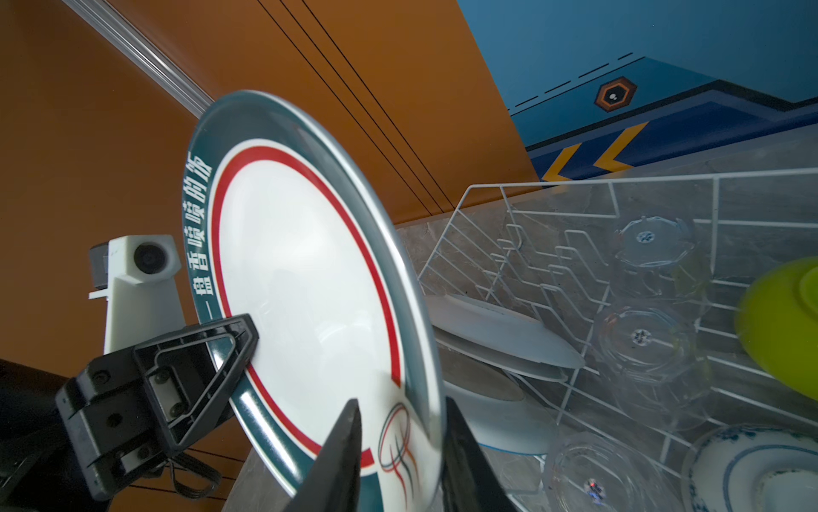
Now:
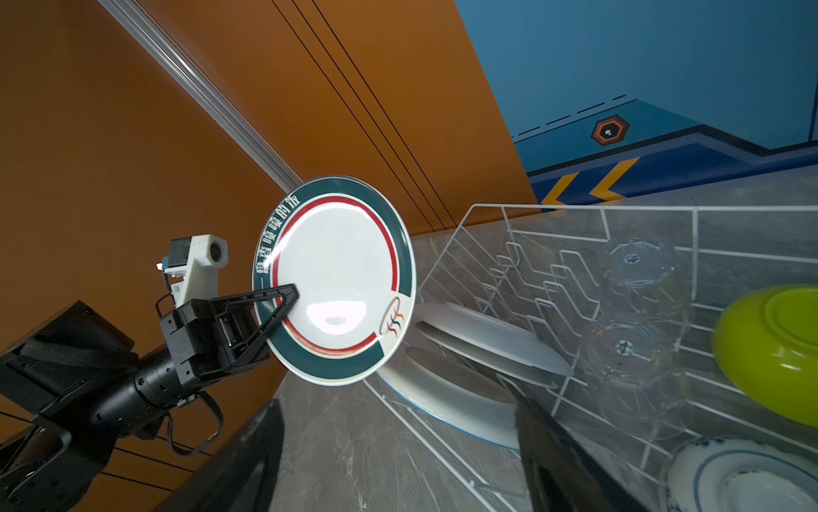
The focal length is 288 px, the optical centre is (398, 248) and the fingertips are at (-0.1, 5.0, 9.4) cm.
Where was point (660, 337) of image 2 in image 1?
[681, 324]
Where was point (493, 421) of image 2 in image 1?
[500, 425]
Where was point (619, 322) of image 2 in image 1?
[635, 308]
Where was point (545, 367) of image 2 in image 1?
[555, 362]
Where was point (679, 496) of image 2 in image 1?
[707, 496]
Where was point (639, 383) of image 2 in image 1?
[661, 378]
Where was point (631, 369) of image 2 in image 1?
[649, 359]
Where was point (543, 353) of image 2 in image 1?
[551, 345]
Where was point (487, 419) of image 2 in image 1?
[493, 424]
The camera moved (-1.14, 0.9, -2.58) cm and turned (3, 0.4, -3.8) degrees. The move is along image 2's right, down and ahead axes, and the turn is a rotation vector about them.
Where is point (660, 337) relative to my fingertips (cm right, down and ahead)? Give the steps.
In image 1: (681, 324)
Lens distortion: small
Corrected for the turn = (681, 324) rotated by (-3, -0.4, 3.8) degrees = (676, 359)
Shift in y = 359 - 337 = 22 px
Pixels from centre = 359 - 248 = 111 px
Depth = (focal length · move down - pixels from centre · move ahead) / shift = (288 · 0.9 - 111 · (-2.58)) / 22 = (259.2 - (-286.38)) / 22 = 545.58 / 22 = 24.8 cm
Right of the camera ≈ 22.6 cm
Down from the camera ≈ 7.2 cm
From the fingertips = (right, down, depth) - fingertips = (22.6, 7.2, 24.8) - (-0.1, 5.0, 9.4) = (22.7, 2.2, 15.4) cm
Between the fingers? no
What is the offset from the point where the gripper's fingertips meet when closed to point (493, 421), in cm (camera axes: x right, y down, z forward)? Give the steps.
In image 1: (500, 425)
Lens distortion: small
Corrected for the turn = (500, 425) rotated by (-3, -0.4, 3.8) degrees = (488, 453)
Shift in y = 453 - 421 = 32 px
Pixels from centre = 453 - 248 = 205 px
Depth = (focal length · move down - pixels from centre · move ahead) / shift = (288 · 0.9 - 205 · (-2.58)) / 32 = (259.2 - (-528.9)) / 32 = 788.1 / 32 = 24.6 cm
Right of the camera ≈ 8.1 cm
Down from the camera ≈ 13.9 cm
From the fingertips = (right, down, depth) - fingertips = (8.1, 13.9, 24.6) - (-0.1, 5.0, 9.4) = (8.2, 8.9, 15.2) cm
Between the fingers? no
